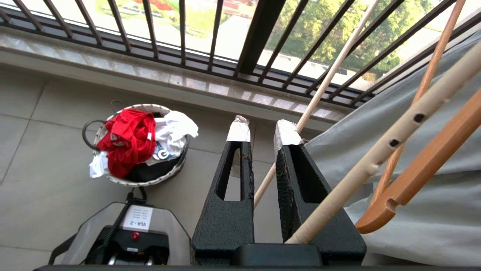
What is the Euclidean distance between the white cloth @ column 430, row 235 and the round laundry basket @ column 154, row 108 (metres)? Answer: approx 1.004 metres
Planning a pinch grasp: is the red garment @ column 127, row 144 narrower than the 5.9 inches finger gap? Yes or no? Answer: No
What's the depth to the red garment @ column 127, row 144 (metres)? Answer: It's about 0.906 metres away.
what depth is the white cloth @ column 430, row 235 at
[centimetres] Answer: Its depth is about 40.3 centimetres.
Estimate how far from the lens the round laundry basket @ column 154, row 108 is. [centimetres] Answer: About 107.1 centimetres from the camera.
